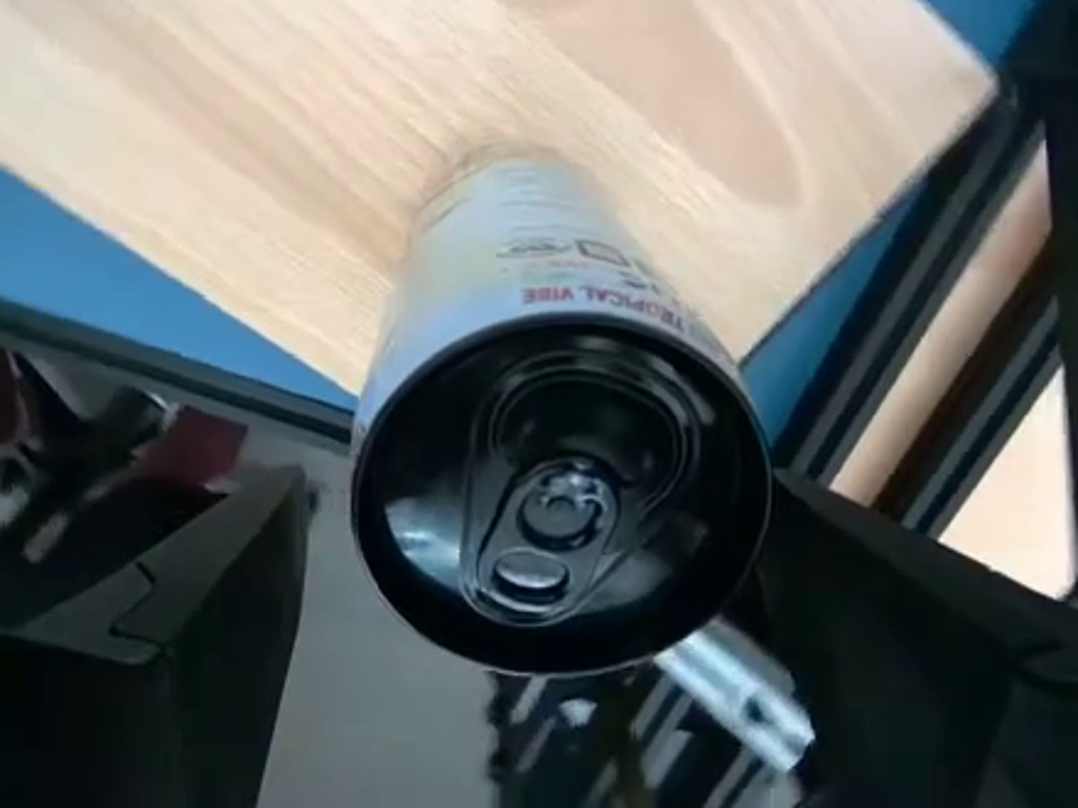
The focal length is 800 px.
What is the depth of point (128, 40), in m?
0.220
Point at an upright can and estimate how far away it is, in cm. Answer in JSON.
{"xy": [558, 345], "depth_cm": 9.6}
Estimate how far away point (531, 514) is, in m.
0.097
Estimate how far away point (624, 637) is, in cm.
10.3
